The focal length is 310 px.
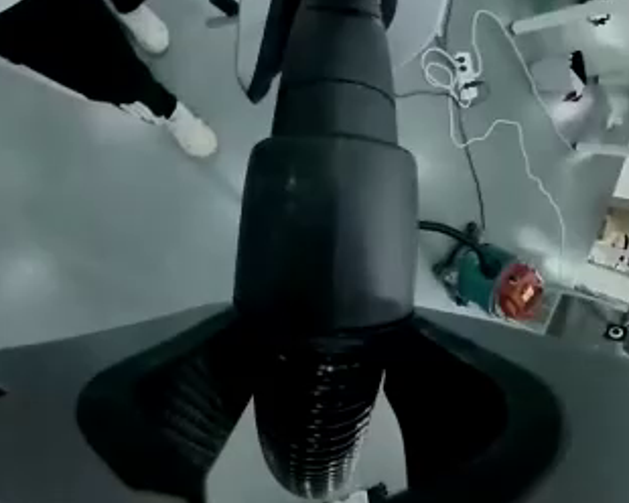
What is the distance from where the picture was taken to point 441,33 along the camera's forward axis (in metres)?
1.11

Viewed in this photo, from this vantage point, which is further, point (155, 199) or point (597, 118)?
point (597, 118)

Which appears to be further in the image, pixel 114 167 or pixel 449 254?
pixel 449 254

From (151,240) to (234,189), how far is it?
0.37m

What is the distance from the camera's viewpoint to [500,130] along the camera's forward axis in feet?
4.72

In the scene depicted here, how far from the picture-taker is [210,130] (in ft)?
3.27

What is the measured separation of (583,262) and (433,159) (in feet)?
7.65

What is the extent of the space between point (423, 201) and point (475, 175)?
0.37 meters

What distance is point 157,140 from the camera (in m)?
0.98

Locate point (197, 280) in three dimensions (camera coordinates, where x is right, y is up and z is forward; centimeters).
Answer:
(-46.0, -13.0, 122.0)

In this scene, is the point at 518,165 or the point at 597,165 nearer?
the point at 518,165

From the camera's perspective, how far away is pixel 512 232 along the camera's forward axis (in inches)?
69.57

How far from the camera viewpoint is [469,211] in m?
1.55

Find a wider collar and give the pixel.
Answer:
(321, 211)

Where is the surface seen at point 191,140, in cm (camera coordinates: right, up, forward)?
(-42.4, 35.8, 95.5)

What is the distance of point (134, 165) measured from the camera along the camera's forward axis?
0.98m

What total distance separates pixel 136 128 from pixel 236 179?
1.353 feet

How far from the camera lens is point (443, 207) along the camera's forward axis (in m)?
1.47
